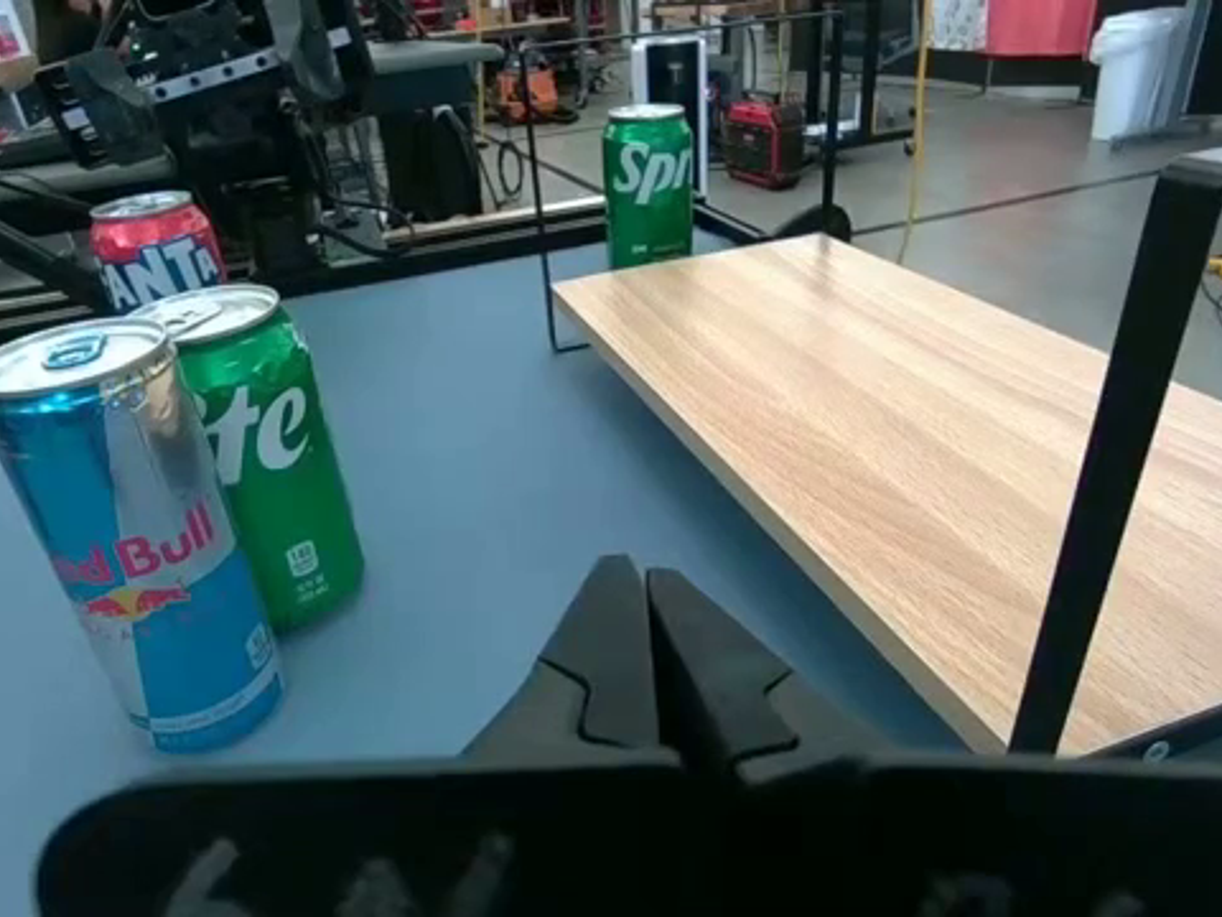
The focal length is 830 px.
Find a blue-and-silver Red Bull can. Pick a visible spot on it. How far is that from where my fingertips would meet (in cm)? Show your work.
Where the fingertips would meet: at (651, 605), depth ≈ 10.9 cm
Blue-and-silver Red Bull can: at (85, 406), depth ≈ 22.0 cm
Forward = object depth - fingertip depth = 22.0 - 10.9 = 11.1 cm
Right of the fingertips ≈ -14.0 cm
Down from the fingertips ≈ -3.4 cm
Total distance = √(forward² + right² + down²) = √(11.1² + (-14.0)² + (-3.4)²) = 18.2 cm
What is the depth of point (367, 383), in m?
0.53
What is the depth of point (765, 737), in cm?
6.3
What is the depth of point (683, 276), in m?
0.47
